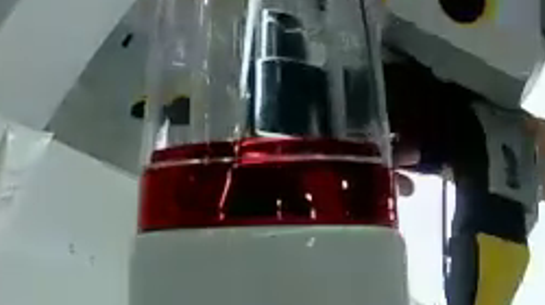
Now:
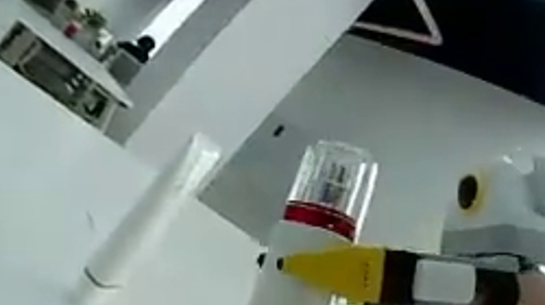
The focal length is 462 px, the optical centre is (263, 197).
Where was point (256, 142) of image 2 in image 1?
[103, 55]
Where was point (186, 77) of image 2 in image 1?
out of view
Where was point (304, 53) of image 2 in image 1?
out of view
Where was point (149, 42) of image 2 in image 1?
out of view
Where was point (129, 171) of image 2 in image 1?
out of view
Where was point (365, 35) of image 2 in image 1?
out of view
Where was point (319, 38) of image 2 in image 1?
out of view
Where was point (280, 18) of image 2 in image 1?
out of view
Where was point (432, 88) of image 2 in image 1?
out of view
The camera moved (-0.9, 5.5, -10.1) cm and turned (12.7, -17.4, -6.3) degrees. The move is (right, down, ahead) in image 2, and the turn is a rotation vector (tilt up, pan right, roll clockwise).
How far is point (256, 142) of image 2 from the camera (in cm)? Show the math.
In image 1: (103, 55)
Lens distortion: too large to triangulate
Depth ~ 388.6 cm
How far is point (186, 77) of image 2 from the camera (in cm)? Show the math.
In image 1: out of view, so can't triangulate
Depth ~ 274.8 cm
